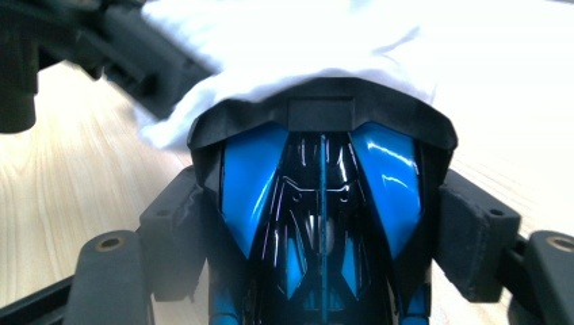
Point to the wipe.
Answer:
[305, 41]

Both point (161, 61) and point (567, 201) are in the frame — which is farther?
point (567, 201)

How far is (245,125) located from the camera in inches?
2.81

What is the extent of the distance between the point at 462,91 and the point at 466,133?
0.172 feet

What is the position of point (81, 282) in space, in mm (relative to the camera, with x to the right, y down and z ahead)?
(-33, 19, 47)

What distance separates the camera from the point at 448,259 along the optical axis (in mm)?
73

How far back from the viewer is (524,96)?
22.9cm

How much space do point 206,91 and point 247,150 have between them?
19 millimetres

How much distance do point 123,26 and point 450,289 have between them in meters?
0.18

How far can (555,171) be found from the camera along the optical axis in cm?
18.2

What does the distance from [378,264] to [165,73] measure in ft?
0.25

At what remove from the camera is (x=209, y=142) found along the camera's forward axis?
7.2cm

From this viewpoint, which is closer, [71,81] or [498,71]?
[498,71]

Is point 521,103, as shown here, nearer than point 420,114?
No

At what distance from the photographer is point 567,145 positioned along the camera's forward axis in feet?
0.63

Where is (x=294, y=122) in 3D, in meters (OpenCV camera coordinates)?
(0.002, -0.009, 0.071)

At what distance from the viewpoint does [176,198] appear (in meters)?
0.07

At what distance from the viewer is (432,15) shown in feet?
1.13
